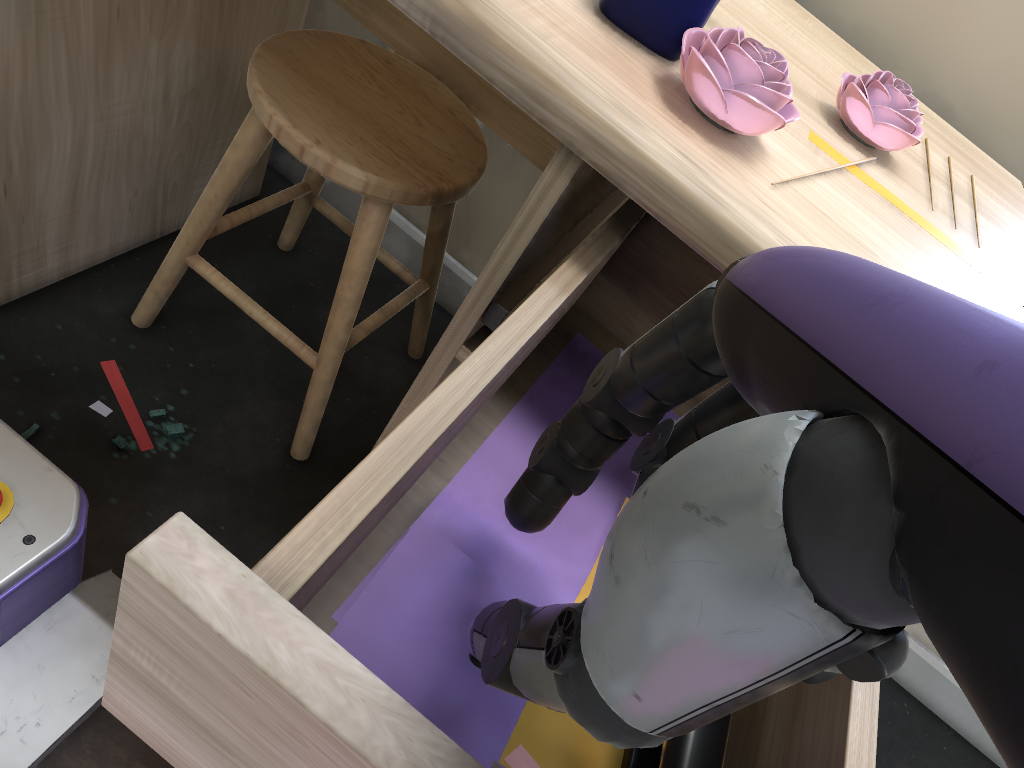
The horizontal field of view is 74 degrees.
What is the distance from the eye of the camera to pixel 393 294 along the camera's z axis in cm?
128.2

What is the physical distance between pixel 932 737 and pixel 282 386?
1331 mm

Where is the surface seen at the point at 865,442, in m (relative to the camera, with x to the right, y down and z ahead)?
(0.062, 0.010, 0.118)

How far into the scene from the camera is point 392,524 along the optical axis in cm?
32.3

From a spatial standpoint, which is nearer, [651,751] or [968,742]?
[651,751]

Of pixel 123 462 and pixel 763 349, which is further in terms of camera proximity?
pixel 123 462

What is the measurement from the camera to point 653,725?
0.156m

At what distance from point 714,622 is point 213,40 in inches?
40.29

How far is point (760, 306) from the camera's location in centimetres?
17.1

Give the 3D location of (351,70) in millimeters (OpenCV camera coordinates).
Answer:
(-196, -383, 824)

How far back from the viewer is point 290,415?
3.359 feet

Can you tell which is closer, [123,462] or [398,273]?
[123,462]

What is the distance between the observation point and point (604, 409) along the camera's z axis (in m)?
0.271

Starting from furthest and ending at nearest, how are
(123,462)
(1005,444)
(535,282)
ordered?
(123,462)
(535,282)
(1005,444)

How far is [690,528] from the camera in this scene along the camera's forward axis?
132 mm

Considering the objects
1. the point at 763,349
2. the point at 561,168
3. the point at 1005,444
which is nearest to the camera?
the point at 1005,444

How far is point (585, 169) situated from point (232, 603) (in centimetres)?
31.1

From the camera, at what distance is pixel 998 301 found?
449 millimetres

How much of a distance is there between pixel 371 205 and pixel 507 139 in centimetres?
28.3

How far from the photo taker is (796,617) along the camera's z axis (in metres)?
0.121

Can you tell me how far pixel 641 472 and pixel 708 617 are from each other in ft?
0.472

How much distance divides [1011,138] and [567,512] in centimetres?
79.2

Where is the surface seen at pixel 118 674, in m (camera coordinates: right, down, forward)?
(-0.130, 0.096, 0.224)
